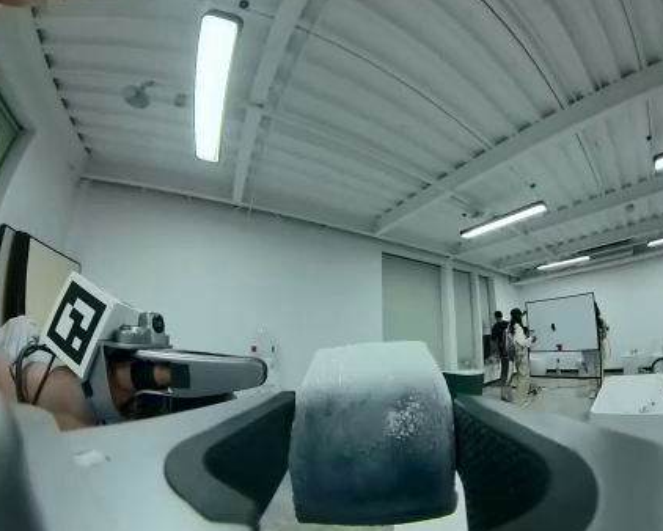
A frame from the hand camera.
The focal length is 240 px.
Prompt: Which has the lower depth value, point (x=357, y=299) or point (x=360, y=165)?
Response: Point (x=360, y=165).

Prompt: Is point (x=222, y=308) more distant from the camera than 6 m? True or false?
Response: False.

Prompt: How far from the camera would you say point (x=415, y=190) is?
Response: 2.76 m.

